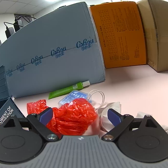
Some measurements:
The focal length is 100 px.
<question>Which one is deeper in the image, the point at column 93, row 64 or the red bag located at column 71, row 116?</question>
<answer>The point at column 93, row 64</answer>
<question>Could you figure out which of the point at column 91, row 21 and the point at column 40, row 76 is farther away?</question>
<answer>The point at column 40, row 76</answer>
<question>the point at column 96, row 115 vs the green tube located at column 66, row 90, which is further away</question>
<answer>The green tube located at column 66, row 90</answer>
